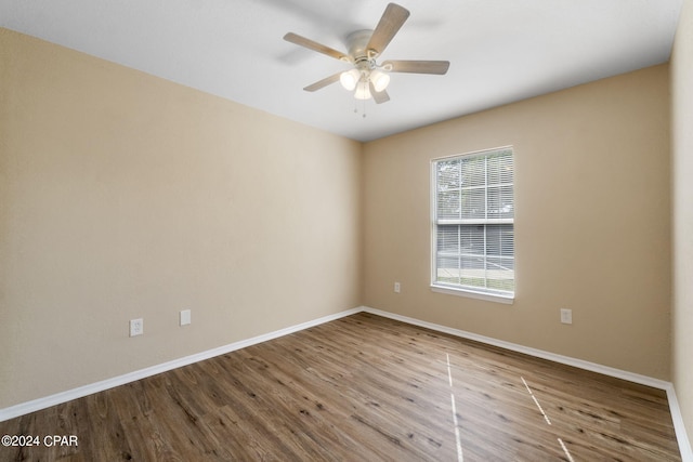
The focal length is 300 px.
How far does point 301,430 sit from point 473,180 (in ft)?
9.45

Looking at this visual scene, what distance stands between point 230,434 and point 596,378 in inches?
108

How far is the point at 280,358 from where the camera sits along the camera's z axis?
2.75m

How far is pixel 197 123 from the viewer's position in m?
2.72

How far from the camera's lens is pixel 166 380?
236cm

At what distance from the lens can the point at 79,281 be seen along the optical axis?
83.7 inches

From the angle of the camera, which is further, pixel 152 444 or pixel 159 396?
pixel 159 396

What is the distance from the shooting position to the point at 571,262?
8.59ft

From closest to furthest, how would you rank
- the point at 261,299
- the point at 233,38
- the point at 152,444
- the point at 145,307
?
the point at 152,444, the point at 233,38, the point at 145,307, the point at 261,299

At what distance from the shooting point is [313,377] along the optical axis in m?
2.42

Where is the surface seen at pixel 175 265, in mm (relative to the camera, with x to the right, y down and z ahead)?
(-1485, 302, 2598)

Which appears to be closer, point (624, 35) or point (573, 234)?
point (624, 35)

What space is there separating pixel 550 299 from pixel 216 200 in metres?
3.25

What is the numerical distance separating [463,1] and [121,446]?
311 cm

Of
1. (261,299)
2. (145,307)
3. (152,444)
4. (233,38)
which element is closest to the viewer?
(152,444)

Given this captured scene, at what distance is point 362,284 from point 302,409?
2468mm

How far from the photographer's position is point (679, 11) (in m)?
1.70

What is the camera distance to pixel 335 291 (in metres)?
3.98

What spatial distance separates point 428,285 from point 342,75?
8.50 feet

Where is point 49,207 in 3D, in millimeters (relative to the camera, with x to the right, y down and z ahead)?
(-2016, -162, 2023)

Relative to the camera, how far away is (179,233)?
8.58ft

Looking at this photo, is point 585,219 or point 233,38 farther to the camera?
point 585,219

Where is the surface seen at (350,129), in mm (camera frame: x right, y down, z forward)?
(48, -1291, 3785)
